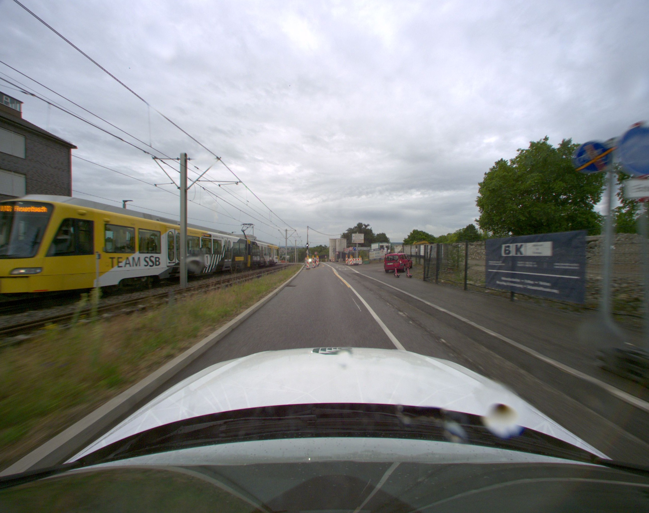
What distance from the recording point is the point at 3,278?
7391 mm

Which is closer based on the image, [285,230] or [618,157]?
[618,157]

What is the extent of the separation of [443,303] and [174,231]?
14318mm

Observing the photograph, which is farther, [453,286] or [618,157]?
[453,286]

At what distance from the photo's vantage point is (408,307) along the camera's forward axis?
7.29 metres

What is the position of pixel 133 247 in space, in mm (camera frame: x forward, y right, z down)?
(11062, -8888, -361)

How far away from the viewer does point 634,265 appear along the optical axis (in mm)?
16774

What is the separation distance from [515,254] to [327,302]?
6.17 meters

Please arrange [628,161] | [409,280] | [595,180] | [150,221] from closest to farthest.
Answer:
[628,161], [150,221], [409,280], [595,180]

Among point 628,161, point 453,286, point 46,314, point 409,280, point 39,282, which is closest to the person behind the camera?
point 628,161

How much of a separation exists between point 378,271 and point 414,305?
16.5 m

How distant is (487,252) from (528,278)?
1.96 metres

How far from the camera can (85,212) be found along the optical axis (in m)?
8.90

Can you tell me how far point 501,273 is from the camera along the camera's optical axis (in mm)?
8256

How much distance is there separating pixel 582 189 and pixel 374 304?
63.9m

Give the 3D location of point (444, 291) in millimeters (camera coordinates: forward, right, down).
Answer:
(10048, 4756, 1496)

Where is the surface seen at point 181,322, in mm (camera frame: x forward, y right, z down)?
(4730, -2882, 1293)

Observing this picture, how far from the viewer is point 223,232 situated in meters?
21.2

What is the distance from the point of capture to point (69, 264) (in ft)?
27.5

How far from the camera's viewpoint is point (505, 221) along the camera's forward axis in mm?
54411

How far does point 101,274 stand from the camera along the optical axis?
9343 mm

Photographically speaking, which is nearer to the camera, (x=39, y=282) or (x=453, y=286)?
(x=39, y=282)

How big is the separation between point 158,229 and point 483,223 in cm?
6177
